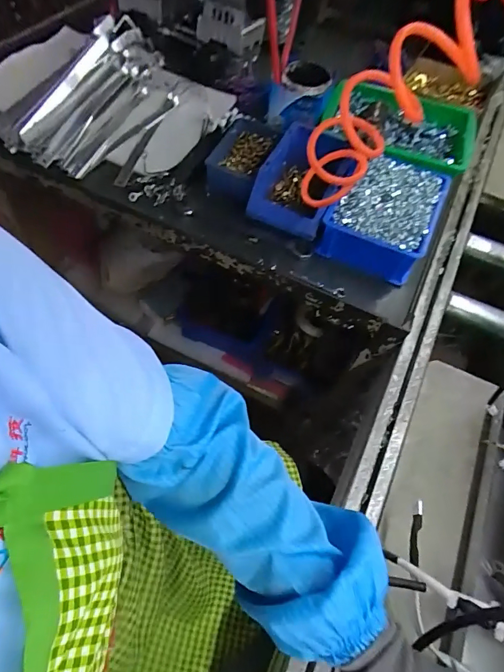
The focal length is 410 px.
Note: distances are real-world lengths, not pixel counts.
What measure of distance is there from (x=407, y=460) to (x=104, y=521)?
38.4 centimetres

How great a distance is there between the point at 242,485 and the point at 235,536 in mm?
37

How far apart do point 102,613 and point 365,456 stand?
0.348 meters

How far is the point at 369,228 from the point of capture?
1.967 feet

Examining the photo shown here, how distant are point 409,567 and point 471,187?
677mm

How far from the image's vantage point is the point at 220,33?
0.828m

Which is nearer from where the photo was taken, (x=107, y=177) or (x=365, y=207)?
(x=365, y=207)

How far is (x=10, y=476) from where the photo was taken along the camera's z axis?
16.0cm

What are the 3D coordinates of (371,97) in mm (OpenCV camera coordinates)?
(210, -420, 782)

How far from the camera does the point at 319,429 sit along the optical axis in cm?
102.8

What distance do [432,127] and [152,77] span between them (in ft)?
1.743

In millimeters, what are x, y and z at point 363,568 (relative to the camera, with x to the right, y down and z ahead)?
(75, 158, 269)

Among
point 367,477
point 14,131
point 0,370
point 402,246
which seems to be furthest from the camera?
point 14,131

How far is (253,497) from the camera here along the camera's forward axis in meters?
0.295

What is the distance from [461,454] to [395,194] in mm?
378

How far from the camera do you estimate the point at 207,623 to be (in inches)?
20.91

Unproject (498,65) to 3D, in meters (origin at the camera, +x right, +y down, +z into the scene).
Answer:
(0.582, -0.636, 1.069)

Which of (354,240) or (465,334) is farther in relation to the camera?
(465,334)

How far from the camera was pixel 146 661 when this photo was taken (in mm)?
477

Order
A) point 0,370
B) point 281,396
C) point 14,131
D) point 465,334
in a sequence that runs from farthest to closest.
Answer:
1. point 465,334
2. point 281,396
3. point 14,131
4. point 0,370

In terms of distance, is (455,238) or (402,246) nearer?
(402,246)

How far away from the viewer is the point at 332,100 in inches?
27.65

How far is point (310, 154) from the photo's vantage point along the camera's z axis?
52.1 cm
